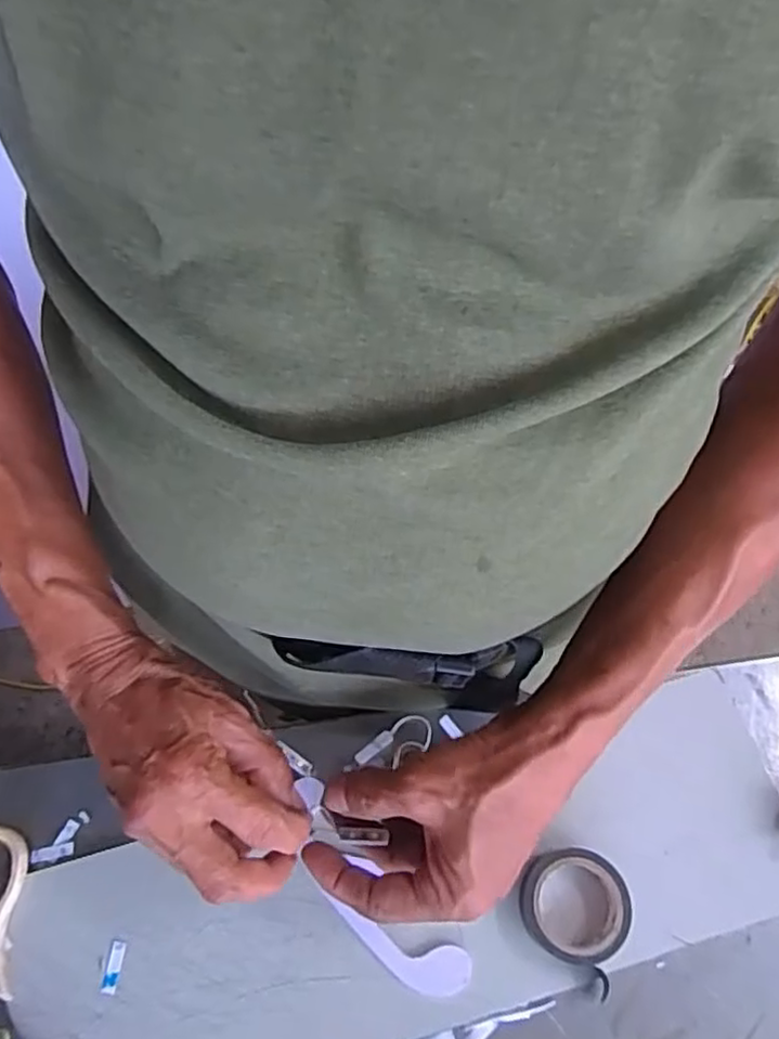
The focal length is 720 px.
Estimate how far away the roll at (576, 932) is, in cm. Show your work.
Edges: (595, 852), (595, 1000)
True size ≈ 8.1 cm
Apparent size = 1000 - 852 = 148 px
Depth = focal length × true size / apparent size = 720 × 8.1 / 148 = 39.4 cm
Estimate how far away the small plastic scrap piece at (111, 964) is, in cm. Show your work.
Edges: (119, 939), (106, 994)
True size ≈ 3.1 cm
Apparent size = √((119 - 106)² + (994 - 939)²) = 57 px
Depth = focal length × true size / apparent size = 720 × 3.1 / 57 = 39.2 cm
